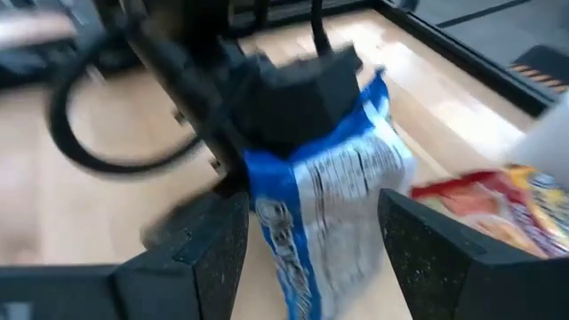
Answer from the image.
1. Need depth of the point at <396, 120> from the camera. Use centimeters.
31.3 cm.
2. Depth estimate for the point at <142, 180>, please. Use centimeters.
26.2 cm.
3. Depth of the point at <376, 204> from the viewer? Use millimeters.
148 mm.
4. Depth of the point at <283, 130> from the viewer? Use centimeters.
15.8 cm.
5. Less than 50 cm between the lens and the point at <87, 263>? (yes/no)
Yes.
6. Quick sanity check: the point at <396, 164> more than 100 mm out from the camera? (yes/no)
Yes.
